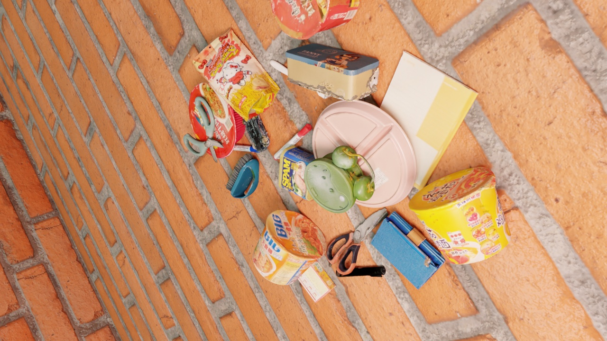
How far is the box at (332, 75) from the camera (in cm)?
80.7
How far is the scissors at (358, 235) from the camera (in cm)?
92.2
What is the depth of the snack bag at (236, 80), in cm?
99.8
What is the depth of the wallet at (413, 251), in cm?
83.8
